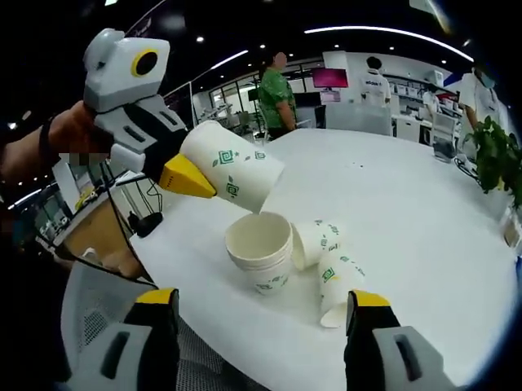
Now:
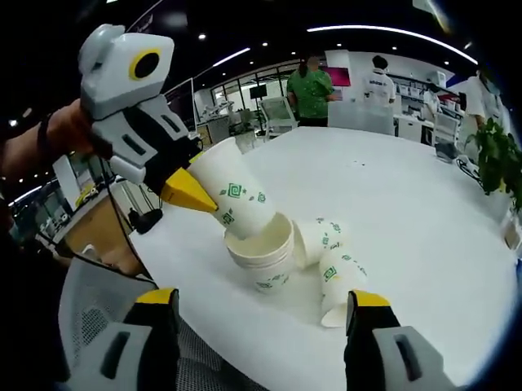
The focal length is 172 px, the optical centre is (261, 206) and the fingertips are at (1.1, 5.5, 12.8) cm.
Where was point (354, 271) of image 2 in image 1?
[352, 272]
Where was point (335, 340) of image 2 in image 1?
[334, 341]
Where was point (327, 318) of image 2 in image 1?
[326, 319]
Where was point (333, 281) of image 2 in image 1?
[332, 282]
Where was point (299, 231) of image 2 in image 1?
[298, 234]
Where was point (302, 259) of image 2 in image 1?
[301, 261]
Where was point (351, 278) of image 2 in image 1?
[349, 279]
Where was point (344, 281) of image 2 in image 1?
[343, 281]
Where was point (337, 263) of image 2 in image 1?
[335, 264]
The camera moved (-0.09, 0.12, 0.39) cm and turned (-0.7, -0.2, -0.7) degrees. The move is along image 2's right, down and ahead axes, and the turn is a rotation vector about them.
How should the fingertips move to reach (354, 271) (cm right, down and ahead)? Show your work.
In image 1: (352, 272)
Lens distortion: too large to triangulate
Depth ≈ 15.8 cm
Right of the camera ≈ 10.1 cm
Down from the camera ≈ 7.1 cm
Offset = (right, down, depth) - fingertips = (10.1, 7.1, 15.8) - (1.1, 5.5, 12.8) = (9.0, 1.6, 3.0) cm
Between the fingers? no
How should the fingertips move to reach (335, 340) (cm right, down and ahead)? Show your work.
In image 1: (334, 341)
Lens distortion: too large to triangulate
Depth ≈ 14.2 cm
Right of the camera ≈ 8.7 cm
Down from the camera ≈ 15.9 cm
Offset = (right, down, depth) - fingertips = (8.7, 15.9, 14.2) - (1.1, 5.5, 12.8) = (7.6, 10.4, 1.4) cm
Between the fingers? no
